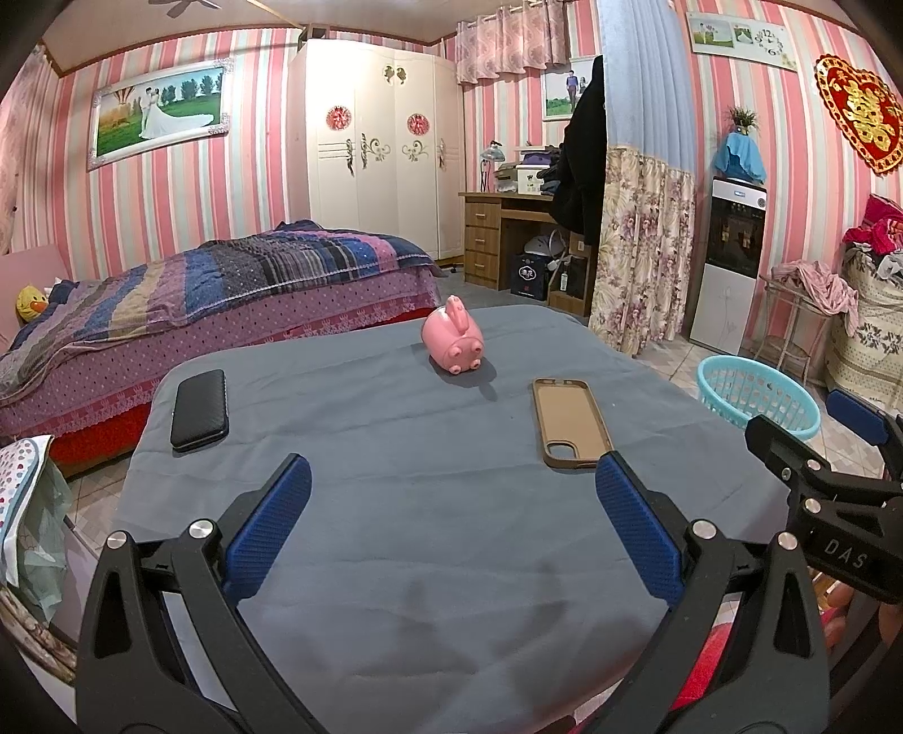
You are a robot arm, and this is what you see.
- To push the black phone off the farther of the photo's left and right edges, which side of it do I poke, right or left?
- Left
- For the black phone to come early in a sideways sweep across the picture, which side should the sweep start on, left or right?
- Left
